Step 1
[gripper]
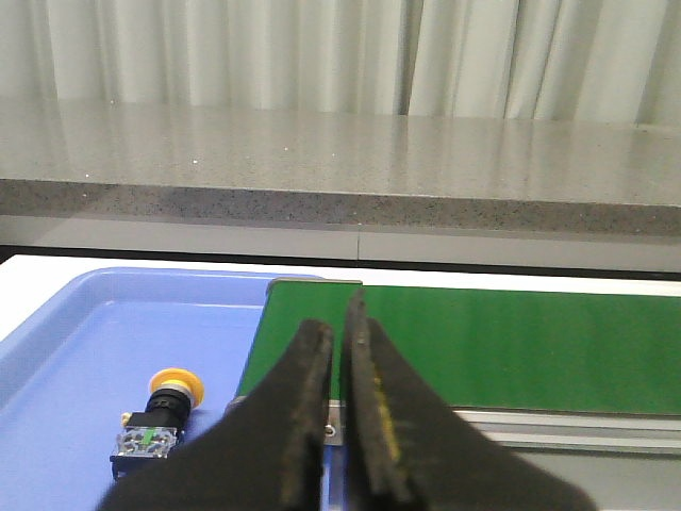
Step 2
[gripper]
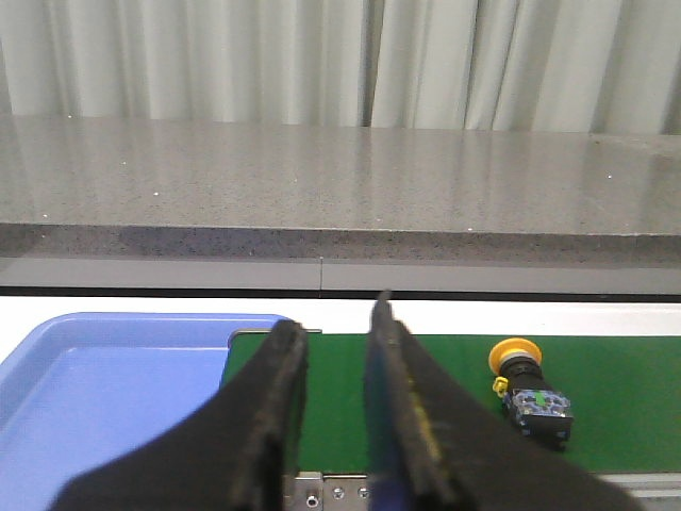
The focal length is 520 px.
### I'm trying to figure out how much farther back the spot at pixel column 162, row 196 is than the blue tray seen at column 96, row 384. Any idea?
about 215 mm

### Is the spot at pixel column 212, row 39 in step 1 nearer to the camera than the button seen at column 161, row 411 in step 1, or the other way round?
the button seen at column 161, row 411 in step 1

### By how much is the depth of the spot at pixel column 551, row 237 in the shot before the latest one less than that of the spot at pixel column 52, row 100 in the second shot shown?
539 mm

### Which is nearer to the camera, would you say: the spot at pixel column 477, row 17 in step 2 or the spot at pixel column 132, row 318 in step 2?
the spot at pixel column 132, row 318 in step 2

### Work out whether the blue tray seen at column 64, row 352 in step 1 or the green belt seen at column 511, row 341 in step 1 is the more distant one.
the blue tray

